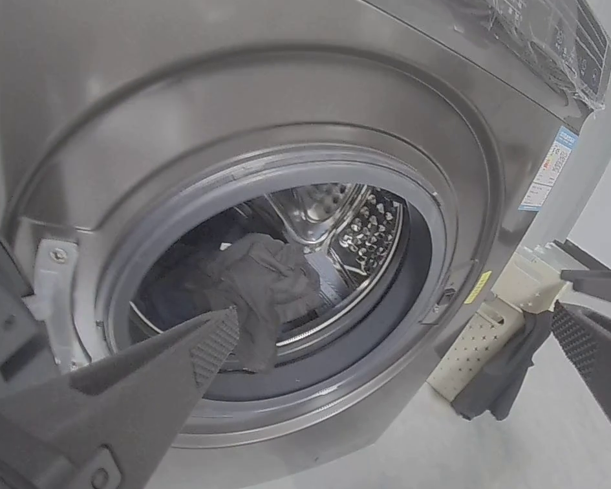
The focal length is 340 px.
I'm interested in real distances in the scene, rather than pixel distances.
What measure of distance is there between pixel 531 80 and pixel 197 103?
0.259 metres

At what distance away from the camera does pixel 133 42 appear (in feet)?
0.425

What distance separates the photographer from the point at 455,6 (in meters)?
0.152

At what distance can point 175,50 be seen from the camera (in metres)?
0.138

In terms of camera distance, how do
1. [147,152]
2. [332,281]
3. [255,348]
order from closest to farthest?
[147,152]
[255,348]
[332,281]

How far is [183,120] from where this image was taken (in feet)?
0.558

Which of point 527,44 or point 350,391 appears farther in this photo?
point 350,391

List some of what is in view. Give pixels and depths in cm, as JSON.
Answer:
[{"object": "dark garment", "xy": [505, 372], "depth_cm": 64.6}]

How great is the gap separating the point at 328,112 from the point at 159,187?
4.29 inches

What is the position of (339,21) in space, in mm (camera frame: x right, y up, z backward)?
(13, 113, -146)

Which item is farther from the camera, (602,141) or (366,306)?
(602,141)

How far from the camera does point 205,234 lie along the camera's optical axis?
0.606 metres

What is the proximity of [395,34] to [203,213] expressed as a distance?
0.507 ft

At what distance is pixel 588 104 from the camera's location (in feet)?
0.856

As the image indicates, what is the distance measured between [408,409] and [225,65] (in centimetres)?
86.7

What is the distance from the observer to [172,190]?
0.193m

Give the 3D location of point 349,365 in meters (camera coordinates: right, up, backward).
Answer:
(0.049, -0.152, -0.423)

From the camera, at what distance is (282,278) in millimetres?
463
